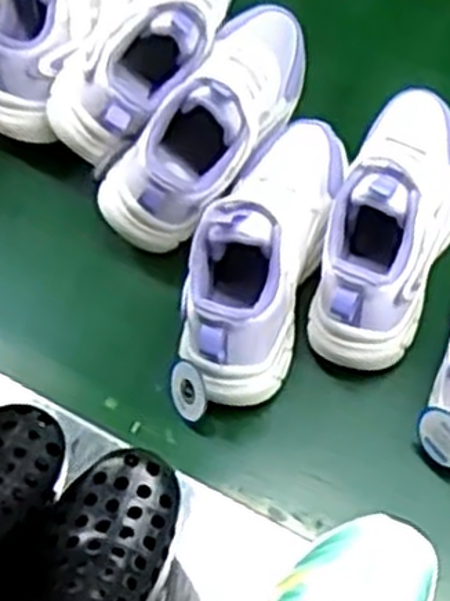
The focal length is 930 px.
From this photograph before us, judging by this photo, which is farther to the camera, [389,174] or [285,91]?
[285,91]

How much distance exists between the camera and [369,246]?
0.730 meters

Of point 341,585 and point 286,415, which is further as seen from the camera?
point 286,415

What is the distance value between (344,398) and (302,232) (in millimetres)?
131

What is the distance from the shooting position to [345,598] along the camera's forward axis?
21.54 inches

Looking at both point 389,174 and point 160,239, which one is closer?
point 389,174

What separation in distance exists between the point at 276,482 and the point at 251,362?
0.091m

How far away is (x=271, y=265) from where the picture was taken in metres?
0.673

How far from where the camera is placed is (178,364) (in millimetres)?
713

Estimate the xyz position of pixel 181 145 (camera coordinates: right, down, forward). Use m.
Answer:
(-0.032, -0.117, 0.759)

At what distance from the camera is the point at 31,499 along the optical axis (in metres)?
0.518

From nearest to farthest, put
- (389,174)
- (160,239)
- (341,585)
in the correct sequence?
(341,585)
(389,174)
(160,239)

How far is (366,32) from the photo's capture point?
1.009m

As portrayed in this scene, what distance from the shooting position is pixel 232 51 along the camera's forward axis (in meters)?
0.780

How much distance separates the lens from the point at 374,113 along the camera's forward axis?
787 millimetres

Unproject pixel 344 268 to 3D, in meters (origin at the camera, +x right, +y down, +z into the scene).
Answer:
(0.083, -0.022, 0.656)

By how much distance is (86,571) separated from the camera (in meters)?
0.487

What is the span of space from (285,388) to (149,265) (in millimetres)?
160

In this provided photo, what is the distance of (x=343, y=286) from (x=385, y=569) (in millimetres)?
194

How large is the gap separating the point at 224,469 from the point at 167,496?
0.171m

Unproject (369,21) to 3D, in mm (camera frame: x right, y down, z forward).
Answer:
(150, -283, 1003)

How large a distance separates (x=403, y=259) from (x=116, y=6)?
336 millimetres

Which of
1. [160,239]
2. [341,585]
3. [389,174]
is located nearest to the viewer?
[341,585]
